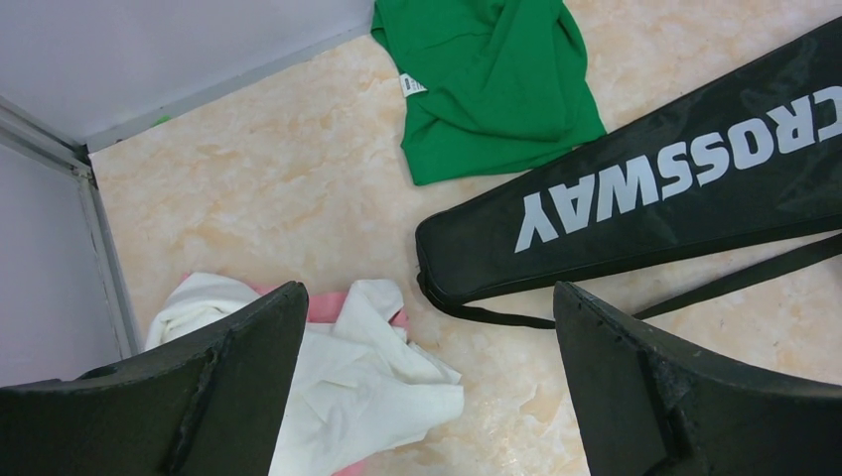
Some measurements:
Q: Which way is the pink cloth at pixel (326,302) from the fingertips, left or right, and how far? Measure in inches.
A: 3.9 in left
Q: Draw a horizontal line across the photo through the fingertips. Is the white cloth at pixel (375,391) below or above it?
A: below
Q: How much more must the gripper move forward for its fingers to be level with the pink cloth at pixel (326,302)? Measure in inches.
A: 5.4 in
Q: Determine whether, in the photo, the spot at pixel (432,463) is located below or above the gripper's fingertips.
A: below
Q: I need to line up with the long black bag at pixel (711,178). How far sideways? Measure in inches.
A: 11.2 in right
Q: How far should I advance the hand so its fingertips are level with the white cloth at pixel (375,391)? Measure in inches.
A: 2.0 in
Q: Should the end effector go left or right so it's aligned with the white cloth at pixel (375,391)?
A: left
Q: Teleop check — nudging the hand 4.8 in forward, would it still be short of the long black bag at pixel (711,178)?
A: yes
